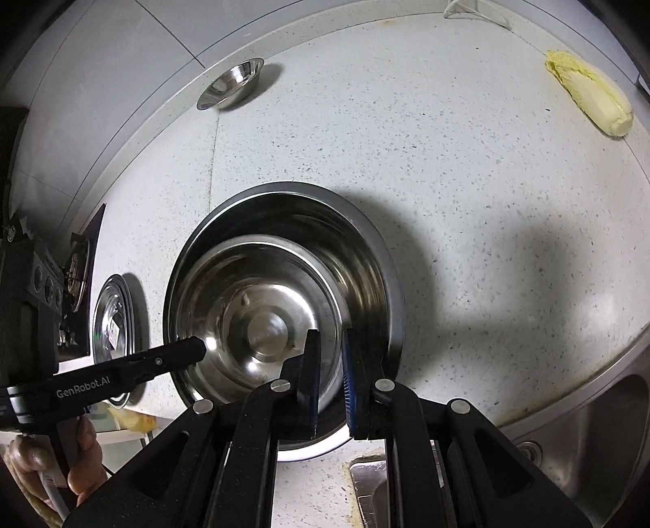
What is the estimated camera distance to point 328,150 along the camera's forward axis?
21.8cm

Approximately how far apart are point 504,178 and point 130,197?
0.596m

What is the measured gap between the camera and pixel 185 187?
0.956 ft

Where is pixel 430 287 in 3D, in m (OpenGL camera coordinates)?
(0.072, -0.010, -0.162)

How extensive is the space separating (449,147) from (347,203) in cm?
12.0

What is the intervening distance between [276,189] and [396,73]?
22.3cm

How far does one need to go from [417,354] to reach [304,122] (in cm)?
25.2

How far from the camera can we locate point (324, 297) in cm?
14.5

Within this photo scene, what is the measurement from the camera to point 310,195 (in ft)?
0.493

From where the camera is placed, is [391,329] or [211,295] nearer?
[391,329]

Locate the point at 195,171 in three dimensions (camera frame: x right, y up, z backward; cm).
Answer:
(-18.1, 14.1, -29.2)

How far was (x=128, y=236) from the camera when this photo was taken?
340mm

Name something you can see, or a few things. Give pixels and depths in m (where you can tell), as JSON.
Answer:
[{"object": "steel sink", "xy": [589, 427]}, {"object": "smaller steel bowl", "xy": [252, 293], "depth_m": 0.172}, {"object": "cooktop", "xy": [77, 268]}, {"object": "large steel bowl", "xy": [366, 260], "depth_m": 0.141}, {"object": "napa cabbage", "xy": [589, 98]}, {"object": "small steel bowl", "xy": [232, 83], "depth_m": 0.310}]

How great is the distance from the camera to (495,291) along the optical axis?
14.5 cm

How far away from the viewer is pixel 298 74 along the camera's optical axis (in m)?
0.272

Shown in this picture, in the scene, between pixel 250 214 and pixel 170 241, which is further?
pixel 170 241

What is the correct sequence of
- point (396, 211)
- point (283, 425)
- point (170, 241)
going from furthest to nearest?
point (170, 241), point (396, 211), point (283, 425)

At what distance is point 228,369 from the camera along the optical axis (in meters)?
0.162
